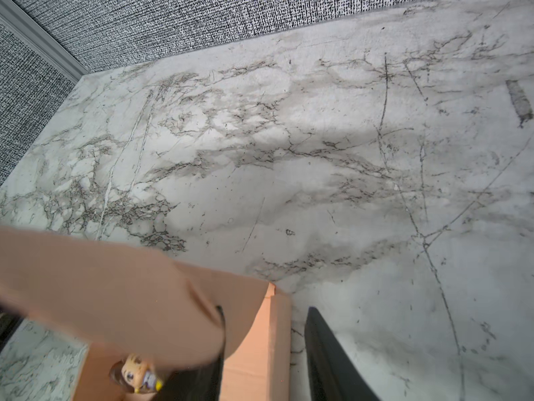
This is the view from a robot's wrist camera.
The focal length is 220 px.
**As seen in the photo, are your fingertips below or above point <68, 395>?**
above

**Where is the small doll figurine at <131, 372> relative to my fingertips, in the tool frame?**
left: 11.1 centimeters, down: 11.6 centimeters, forward: 4.0 centimeters

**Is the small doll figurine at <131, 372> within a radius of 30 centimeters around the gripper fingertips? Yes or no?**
yes

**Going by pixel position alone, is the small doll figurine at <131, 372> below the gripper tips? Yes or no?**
yes

